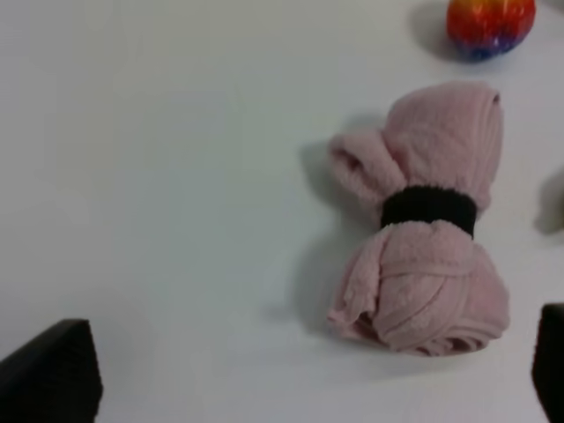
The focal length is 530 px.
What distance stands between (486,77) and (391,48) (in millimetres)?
81

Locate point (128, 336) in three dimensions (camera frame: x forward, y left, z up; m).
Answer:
(0.340, 0.096, -0.081)

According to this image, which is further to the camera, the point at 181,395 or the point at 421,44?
the point at 421,44

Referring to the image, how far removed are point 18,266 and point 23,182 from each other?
0.216 feet

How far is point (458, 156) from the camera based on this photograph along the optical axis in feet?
1.07

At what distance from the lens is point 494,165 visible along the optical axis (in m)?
0.35

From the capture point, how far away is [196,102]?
42.9 cm

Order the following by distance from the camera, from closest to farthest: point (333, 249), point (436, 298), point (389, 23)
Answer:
point (436, 298)
point (333, 249)
point (389, 23)

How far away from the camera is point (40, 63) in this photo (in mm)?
446

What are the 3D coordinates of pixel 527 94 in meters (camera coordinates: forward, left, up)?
(0.433, -0.197, 0.090)

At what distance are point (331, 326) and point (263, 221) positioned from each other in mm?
95

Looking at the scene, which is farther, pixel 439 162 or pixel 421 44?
pixel 421 44

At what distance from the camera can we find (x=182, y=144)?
410mm

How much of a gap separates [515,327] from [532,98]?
0.19m

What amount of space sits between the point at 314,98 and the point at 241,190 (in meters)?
0.10

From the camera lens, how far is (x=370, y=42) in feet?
1.51

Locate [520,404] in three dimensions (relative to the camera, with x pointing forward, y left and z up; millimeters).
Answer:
(324, -143, -118)

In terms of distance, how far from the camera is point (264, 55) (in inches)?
17.83

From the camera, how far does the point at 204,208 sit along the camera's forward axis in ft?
1.26

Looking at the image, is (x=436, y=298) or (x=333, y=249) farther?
(x=333, y=249)

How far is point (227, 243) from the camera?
371mm

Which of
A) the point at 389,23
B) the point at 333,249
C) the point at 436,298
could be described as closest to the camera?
the point at 436,298

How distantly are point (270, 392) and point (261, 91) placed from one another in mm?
234
